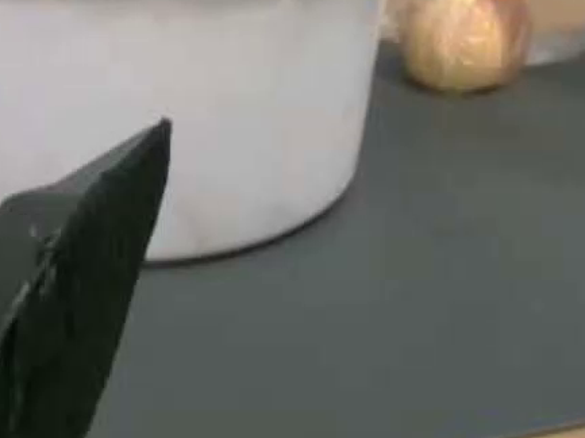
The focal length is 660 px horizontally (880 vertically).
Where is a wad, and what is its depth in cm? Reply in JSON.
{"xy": [465, 33], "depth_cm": 44.6}
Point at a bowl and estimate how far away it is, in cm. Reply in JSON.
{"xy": [151, 68], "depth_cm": 23.1}
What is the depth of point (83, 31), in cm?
22.3
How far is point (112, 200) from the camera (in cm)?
10.6
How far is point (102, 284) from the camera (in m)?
0.103
